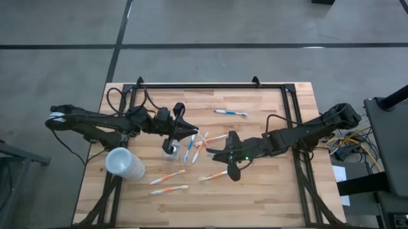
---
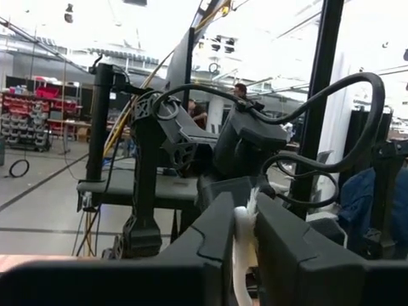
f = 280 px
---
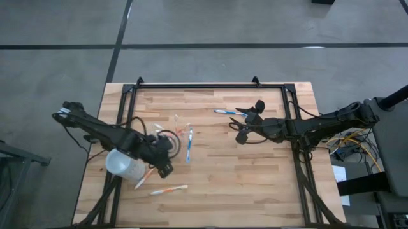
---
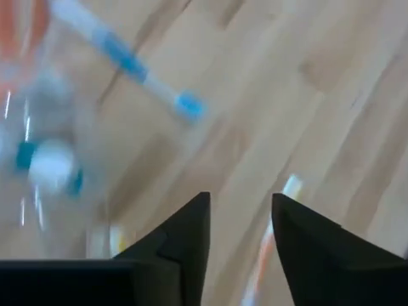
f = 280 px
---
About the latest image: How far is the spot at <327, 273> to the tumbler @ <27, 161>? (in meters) The distance is about 0.26 m.
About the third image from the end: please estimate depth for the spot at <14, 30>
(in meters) Its depth is about 4.76 m.
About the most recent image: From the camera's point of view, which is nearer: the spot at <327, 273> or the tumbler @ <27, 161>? The spot at <327, 273>.
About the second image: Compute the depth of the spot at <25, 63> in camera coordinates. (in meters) 4.99 m or so.
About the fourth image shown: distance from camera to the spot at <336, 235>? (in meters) Estimated at 0.07 m.
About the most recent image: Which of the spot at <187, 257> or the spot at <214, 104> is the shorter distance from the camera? The spot at <187, 257>.
